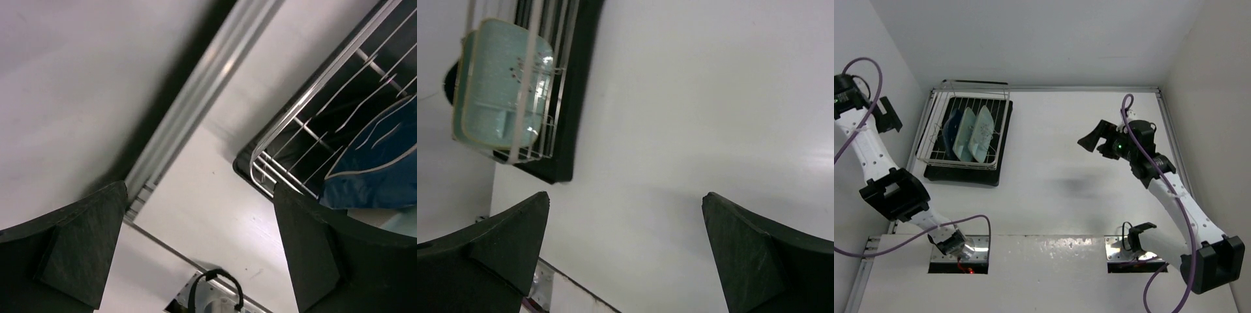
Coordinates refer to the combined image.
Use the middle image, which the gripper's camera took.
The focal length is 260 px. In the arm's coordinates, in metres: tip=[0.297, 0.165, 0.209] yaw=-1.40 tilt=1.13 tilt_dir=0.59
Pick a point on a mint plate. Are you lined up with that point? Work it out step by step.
Mint plate: at (500, 98)
Spot straight below the gripper: (742, 192)
Error right in the image ≈ -0.365 m
Error up in the image ≈ 0.168 m
Image right, in the arm's axes = (cos(yaw), sin(yaw)) = (cos(-1.40), sin(-1.40)) = (0.170, -0.985)
Image up, in the arm's axes = (-sin(yaw), cos(yaw)) = (0.985, 0.170)
Move = error right × image right + error up × image up = -0.365 × (0.170, -0.985) + 0.168 × (0.985, 0.170) = (0.103, 0.388) m
New position = tip + move = (0.297, 0.165) + (0.103, 0.388) = (0.400, 0.553) m
Length of the move = √(0.103² + 0.388²) = 0.401 m
Lined up (within 0.02 m)? 0.401 ≥ 0.02, so no
